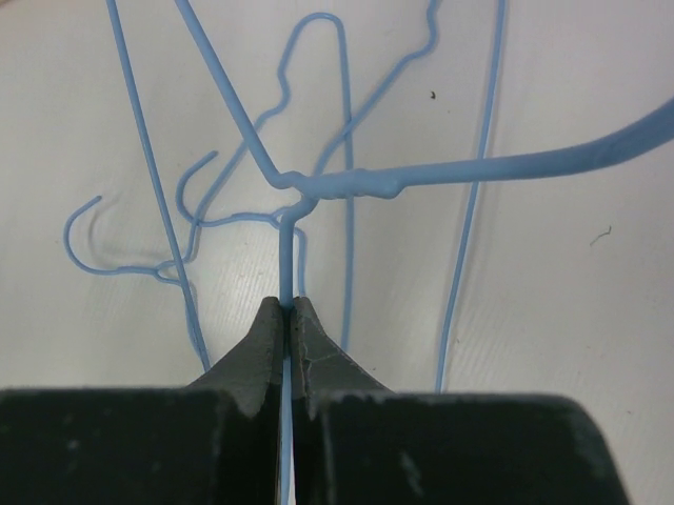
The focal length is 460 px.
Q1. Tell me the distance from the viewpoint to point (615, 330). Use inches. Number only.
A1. 12.0

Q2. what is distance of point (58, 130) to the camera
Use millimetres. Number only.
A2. 363

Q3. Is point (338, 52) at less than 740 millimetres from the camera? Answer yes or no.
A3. yes

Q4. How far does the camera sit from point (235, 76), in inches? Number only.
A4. 13.5

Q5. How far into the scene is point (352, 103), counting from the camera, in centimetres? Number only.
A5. 33.0

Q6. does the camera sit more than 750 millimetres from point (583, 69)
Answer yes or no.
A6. no

